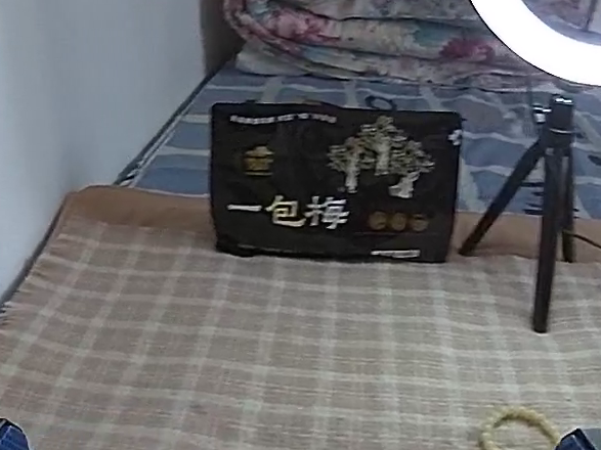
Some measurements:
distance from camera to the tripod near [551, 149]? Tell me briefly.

The tripod near [551, 149] appears at a camera distance of 51.9cm.

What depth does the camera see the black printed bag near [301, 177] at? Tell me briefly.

Relative to the camera, the black printed bag near [301, 177] sits at a depth of 58.7cm.

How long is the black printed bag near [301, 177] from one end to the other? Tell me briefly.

The overall length of the black printed bag near [301, 177] works out to 23.3cm.

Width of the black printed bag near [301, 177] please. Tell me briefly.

The physical width of the black printed bag near [301, 177] comes out to 14.4cm.

